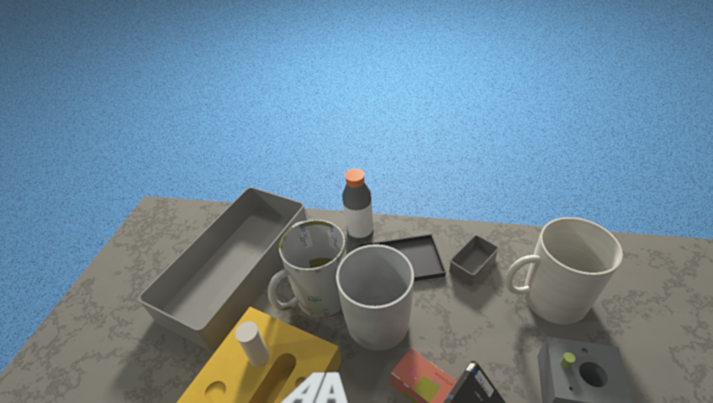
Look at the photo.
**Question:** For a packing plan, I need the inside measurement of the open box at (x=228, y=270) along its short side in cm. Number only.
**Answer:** 12

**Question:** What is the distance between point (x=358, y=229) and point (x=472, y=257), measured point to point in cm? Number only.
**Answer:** 19

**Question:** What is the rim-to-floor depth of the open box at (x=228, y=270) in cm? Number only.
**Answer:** 6

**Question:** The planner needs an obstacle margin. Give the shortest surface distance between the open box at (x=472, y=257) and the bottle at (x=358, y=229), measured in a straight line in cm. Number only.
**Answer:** 14

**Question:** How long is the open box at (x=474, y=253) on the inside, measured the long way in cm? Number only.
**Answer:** 7

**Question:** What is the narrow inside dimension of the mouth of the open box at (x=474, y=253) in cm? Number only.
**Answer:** 4

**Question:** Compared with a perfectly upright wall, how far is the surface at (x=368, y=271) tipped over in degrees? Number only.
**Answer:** 2

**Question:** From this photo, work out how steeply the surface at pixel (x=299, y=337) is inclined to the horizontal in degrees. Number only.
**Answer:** 0

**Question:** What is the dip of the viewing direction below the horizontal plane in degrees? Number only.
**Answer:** 43

